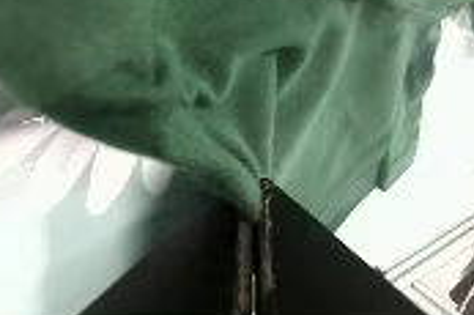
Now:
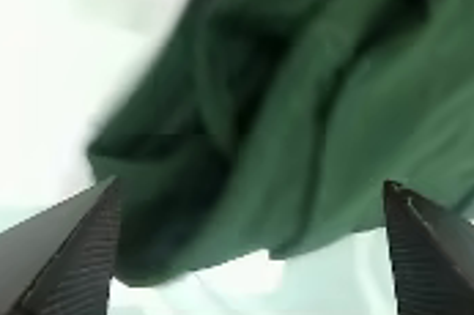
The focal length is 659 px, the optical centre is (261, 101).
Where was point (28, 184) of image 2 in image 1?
out of view
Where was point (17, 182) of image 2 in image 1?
out of view
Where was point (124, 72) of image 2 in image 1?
out of view
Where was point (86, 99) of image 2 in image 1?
out of view
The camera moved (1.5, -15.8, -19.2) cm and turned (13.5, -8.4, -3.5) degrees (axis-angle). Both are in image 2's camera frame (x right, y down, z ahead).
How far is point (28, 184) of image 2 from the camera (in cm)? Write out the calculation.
In image 1: out of view, so can't triangulate
Depth by eye ≈ 23.4 cm
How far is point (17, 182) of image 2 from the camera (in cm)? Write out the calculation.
In image 1: out of view, so can't triangulate
Depth by eye ≈ 23.1 cm
